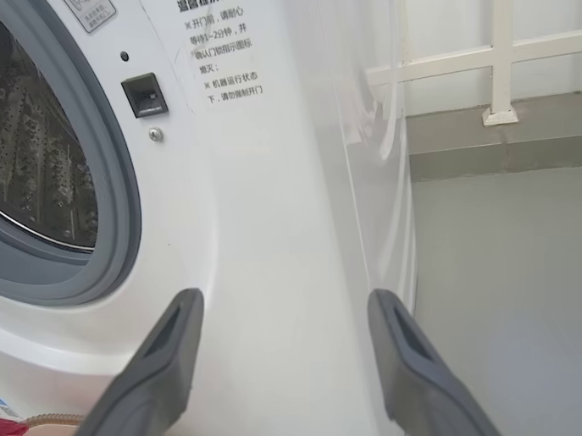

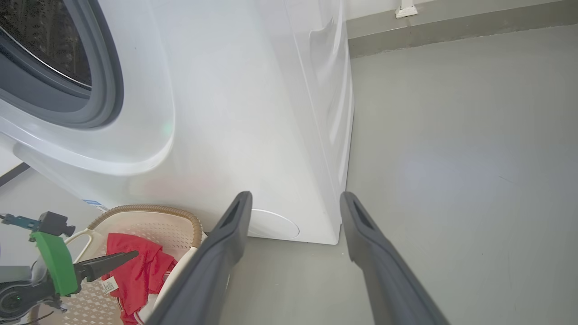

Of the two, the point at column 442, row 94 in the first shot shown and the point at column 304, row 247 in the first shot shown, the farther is the point at column 442, row 94 in the first shot shown.
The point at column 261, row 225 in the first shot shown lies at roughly 226 mm from the camera.
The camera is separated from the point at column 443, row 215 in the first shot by 819 mm.
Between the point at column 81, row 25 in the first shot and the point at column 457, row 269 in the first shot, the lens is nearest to the point at column 81, row 25 in the first shot.
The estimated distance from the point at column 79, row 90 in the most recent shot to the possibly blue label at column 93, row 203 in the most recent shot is 269 mm.
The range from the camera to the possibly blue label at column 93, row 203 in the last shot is 477 mm.
